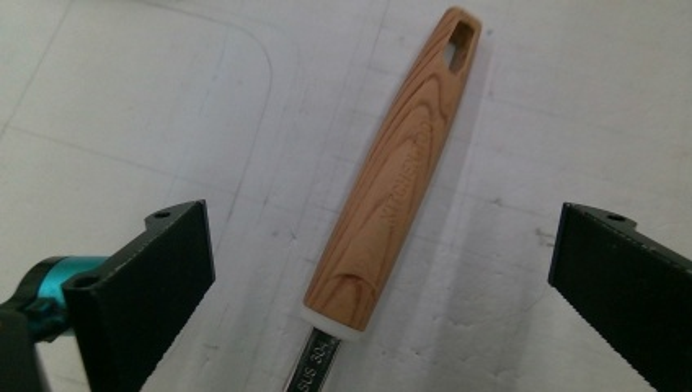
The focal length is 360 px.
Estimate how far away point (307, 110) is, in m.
0.135
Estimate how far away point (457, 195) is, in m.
0.126
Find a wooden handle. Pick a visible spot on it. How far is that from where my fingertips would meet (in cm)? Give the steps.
Where the fingertips would meet: at (376, 219), depth: about 11.4 cm
Wooden handle: at (382, 201), depth: about 10.5 cm
Forward = object depth - fingertip depth = 10.5 - 11.4 = -0.9 cm
Right of the fingertips: about 0.1 cm
Down from the fingertips: about -0.6 cm
Distance = sqrt(forward^2 + right^2 + down^2) = sqrt((-0.9)^2 + 0.1^2 + (-0.6)^2) = 1.1 cm
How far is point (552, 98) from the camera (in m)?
0.132
